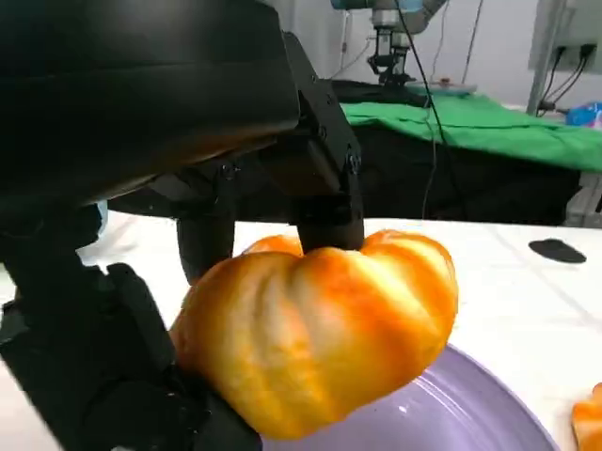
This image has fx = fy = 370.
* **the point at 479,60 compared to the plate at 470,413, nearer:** The plate at 470,413.
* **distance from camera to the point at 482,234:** 497 mm.
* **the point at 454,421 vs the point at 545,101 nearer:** The point at 454,421.
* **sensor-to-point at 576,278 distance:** 401 mm.
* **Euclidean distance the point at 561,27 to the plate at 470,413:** 1272 mm.
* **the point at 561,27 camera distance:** 1061 mm.
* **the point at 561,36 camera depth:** 1069 mm.
